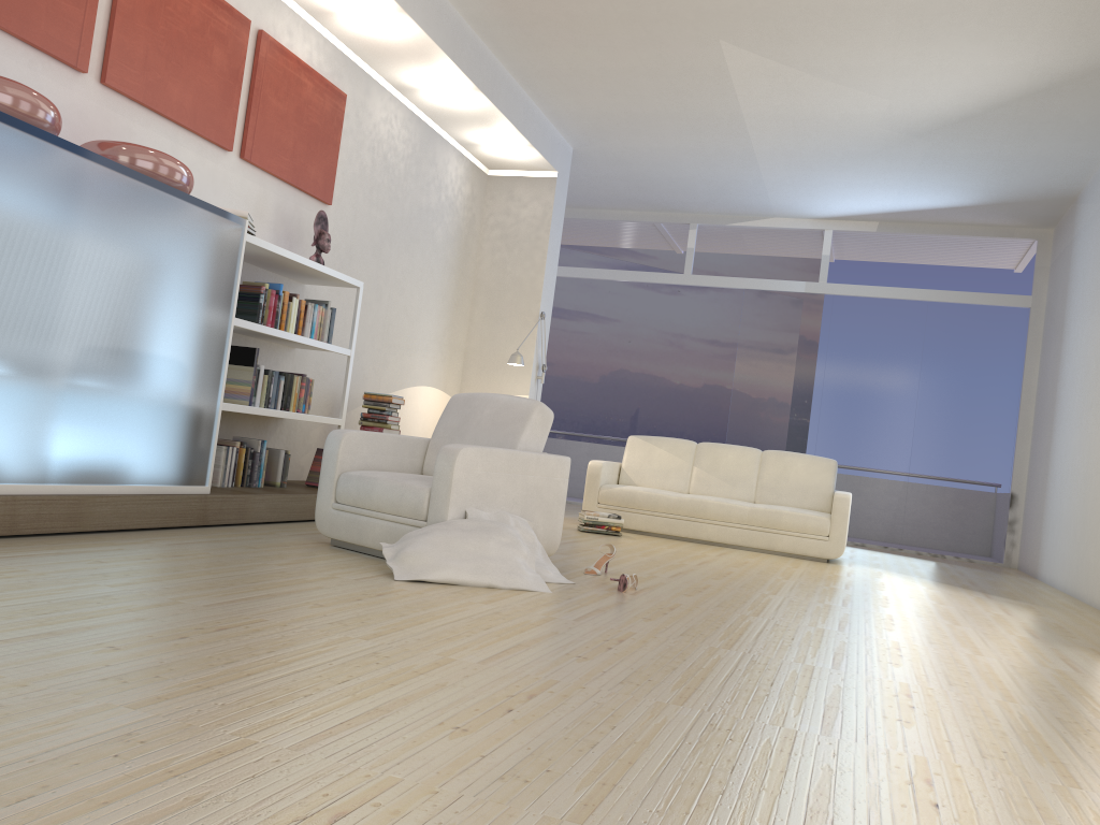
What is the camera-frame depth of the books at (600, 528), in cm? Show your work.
Edge pixels: (579, 528), (621, 530)
Real size across the line of sight ≈ 33.0 cm
Size in pixels = sqrt((621 - 579)^2 + (530 - 528)^2) = 42 px
Focal length ≈ 950 px
Distance from the camera = focal length * real size / size in pixels = 950 * 33.0 / 42 = 746.4 cm
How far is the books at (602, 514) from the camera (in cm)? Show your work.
Edge pixels: (579, 514), (621, 517)
Real size across the line of sight ≈ 34.1 cm
Size in pixels = sqrt((621 - 579)^2 + (517 - 514)^2) = 42 px
Distance from the camera = focal length * real size / size in pixels = 950 * 34.1 / 42 = 771.3 cm
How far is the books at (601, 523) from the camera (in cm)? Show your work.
Edge pixels: (577, 521), (624, 523)
Real size across the line of sight ≈ 36.9 cm
Size in pixels = sqrt((624 - 577)^2 + (523 - 521)^2) = 47 px
Distance from the camera = focal length * real size / size in pixels = 950 * 36.9 / 47 = 745.9 cm
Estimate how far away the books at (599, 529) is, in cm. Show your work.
Edge pixels: (577, 528), (621, 531)
Real size across the line of sight ≈ 34.8 cm
Size in pixels = sqrt((621 - 577)^2 + (531 - 528)^2) = 44 px
Distance from the camera = focal length * real size / size in pixels = 950 * 34.8 / 44 = 751.4 cm
